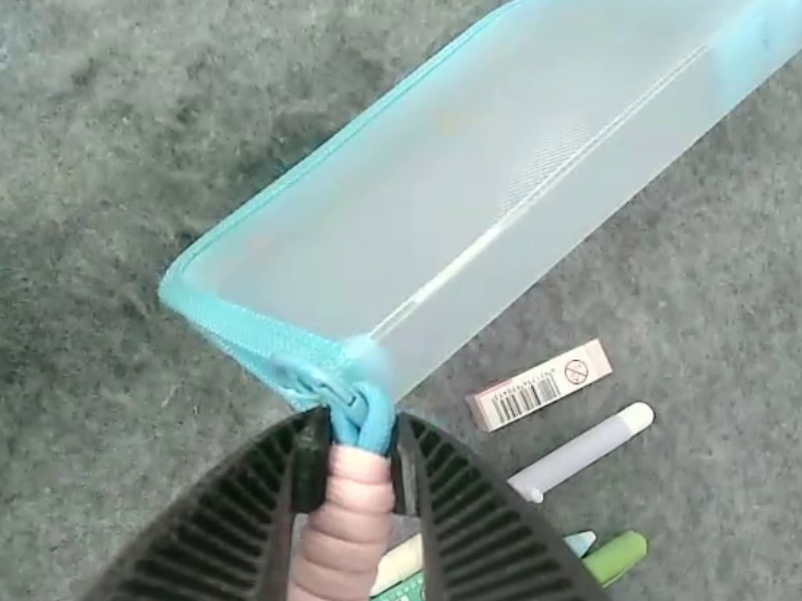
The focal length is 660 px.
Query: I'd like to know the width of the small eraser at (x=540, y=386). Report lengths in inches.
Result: Around 0.6 in, I'd say.
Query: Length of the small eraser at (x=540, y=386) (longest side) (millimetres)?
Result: Estimated 61 mm.
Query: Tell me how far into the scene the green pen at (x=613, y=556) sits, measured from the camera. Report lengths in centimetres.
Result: Somewhere near 27.5 cm.
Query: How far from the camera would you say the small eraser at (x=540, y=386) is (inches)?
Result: I'd say 10.5 in.
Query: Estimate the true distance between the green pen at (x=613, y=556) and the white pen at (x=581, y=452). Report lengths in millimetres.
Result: Looks like 45 mm.
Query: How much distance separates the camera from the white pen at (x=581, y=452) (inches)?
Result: About 10.8 in from the camera.
